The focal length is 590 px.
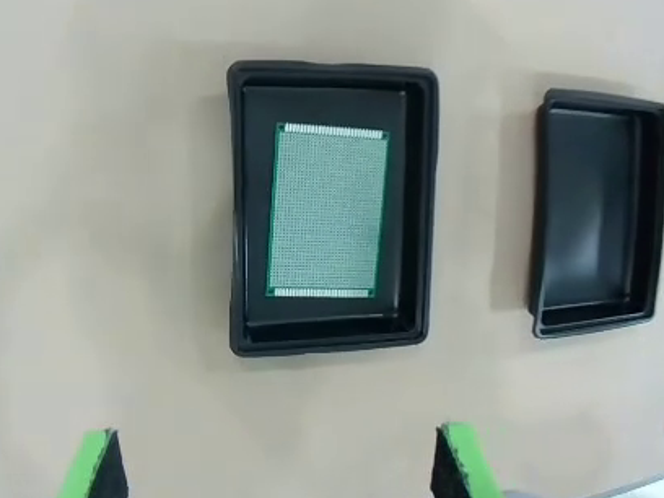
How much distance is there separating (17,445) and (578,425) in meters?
0.492

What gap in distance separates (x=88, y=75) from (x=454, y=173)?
0.873 feet

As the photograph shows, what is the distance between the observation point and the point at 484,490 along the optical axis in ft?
0.367

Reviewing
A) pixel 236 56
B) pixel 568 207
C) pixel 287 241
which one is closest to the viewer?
pixel 236 56

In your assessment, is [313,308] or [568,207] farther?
[568,207]

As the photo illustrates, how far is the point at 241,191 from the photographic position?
1.189 ft

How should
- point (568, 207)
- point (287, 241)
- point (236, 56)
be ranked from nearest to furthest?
point (236, 56)
point (287, 241)
point (568, 207)

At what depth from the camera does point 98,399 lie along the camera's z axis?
391 mm

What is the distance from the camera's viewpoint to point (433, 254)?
0.435 m

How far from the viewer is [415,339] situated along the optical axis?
0.409m

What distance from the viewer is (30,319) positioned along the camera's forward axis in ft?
1.203

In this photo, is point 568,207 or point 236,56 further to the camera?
point 568,207

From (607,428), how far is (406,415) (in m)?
0.232

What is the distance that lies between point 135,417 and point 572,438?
397 millimetres

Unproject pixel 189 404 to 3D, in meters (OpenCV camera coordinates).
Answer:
(-0.103, 0.114, 0.409)

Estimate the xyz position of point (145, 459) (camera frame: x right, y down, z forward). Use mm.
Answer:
(-139, 160, 409)

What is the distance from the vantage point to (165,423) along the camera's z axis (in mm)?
407

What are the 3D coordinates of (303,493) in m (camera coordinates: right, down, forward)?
(-0.021, 0.199, 0.450)

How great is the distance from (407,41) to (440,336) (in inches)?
8.76

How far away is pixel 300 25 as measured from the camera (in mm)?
376

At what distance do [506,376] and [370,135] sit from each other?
0.234 meters

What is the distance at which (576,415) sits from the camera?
0.509 meters
